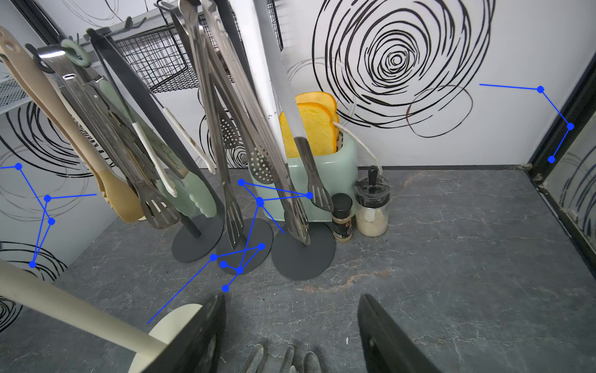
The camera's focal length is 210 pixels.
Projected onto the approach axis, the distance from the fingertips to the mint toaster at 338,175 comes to 290 mm.
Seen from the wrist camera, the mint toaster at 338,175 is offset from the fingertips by 83 mm to the right.
